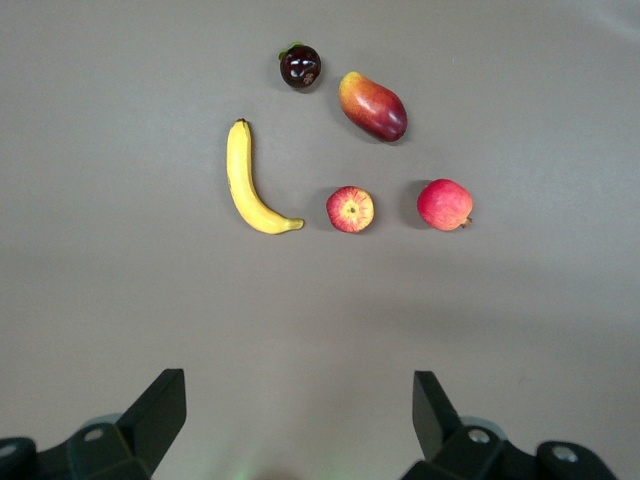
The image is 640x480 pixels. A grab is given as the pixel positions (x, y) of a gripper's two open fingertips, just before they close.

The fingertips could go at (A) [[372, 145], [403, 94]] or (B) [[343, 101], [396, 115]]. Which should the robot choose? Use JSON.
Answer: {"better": "A", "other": "too_narrow"}

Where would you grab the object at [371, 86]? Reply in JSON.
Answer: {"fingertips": [[357, 134], [387, 83]]}

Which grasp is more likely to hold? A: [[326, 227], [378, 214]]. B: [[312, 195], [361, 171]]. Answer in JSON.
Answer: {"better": "A", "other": "slips"}

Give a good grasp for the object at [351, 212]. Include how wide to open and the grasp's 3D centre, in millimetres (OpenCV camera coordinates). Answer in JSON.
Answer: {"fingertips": [[325, 223], [374, 192]], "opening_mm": 89, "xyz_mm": [41, -55, 597]}

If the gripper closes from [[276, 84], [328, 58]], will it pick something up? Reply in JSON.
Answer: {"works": true}

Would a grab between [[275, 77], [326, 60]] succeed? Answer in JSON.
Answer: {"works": true}

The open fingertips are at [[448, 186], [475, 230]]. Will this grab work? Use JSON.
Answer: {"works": false, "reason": "finger_hits_object"}

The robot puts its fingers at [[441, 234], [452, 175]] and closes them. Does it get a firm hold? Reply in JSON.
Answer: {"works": true}

